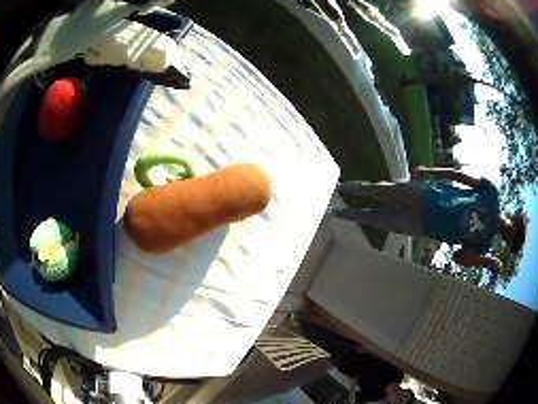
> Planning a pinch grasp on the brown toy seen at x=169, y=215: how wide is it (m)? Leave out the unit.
0.068
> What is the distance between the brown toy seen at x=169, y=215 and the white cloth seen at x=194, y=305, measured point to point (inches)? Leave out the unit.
8.2
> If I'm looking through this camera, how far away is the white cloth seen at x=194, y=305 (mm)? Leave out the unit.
267
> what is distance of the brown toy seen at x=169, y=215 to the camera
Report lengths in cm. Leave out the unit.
15.5
